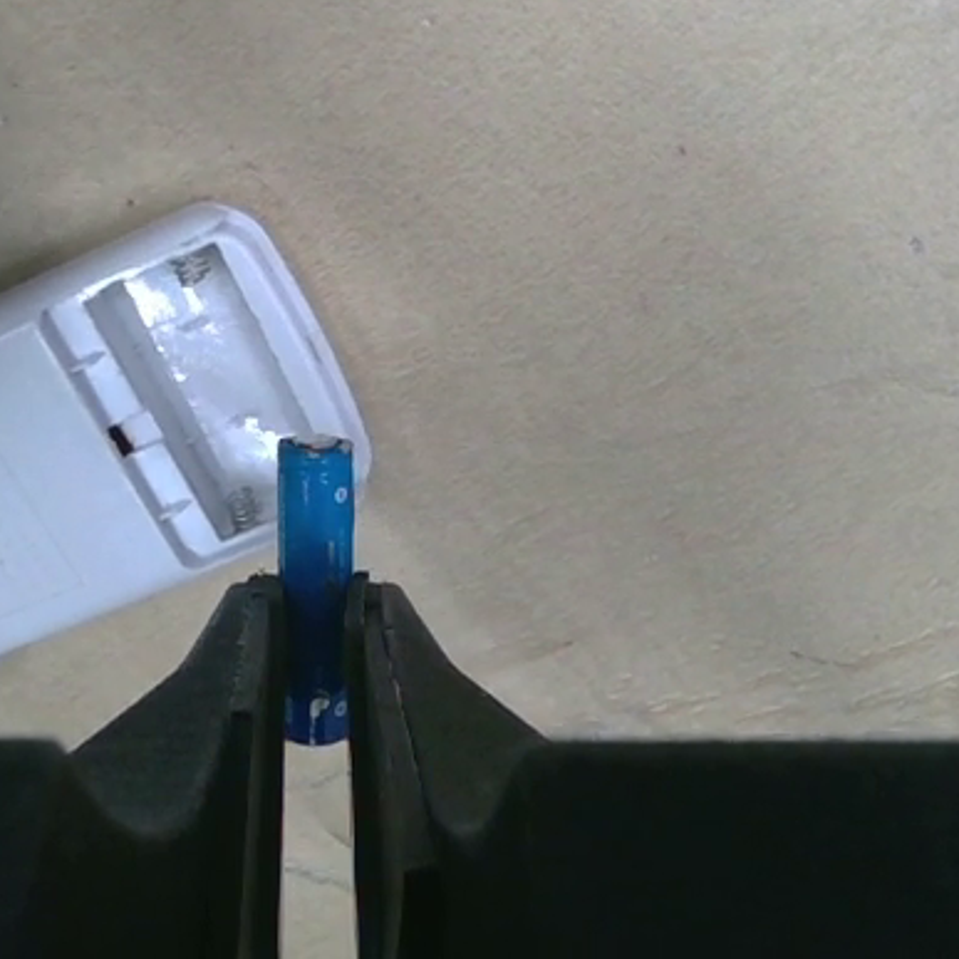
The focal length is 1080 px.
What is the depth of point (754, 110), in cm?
16.2
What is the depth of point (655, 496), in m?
0.19
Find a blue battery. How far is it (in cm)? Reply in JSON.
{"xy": [318, 506], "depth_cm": 14.1}
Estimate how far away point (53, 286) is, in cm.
15.9
